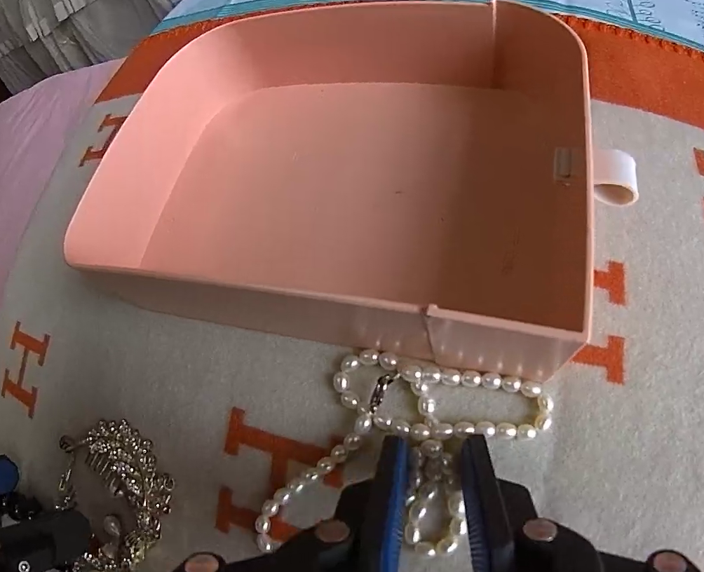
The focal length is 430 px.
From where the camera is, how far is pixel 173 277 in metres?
0.113

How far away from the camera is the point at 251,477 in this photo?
0.132 meters

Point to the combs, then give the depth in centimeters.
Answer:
(123,463), 14.5 centimeters

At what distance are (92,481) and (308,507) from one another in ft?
0.341

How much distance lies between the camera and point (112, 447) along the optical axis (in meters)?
0.149

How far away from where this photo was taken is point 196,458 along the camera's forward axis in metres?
0.139

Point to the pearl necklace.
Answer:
(474,380)

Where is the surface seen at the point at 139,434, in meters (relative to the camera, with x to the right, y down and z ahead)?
(-0.087, 0.055, 0.149)

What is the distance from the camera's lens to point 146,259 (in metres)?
0.179

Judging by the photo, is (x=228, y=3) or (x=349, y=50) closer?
(x=349, y=50)

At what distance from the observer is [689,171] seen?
0.444 ft

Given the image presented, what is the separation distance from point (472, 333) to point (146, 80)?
0.286m

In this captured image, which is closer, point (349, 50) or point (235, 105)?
point (349, 50)

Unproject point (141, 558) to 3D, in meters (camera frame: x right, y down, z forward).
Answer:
(-0.089, 0.101, 0.129)

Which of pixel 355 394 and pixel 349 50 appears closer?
pixel 355 394

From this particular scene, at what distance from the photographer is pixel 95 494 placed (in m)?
0.145

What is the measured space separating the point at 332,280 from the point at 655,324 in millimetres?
114

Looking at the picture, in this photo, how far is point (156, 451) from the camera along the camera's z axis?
144 millimetres

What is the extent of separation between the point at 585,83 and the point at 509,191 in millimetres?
51

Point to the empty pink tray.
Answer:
(290,304)
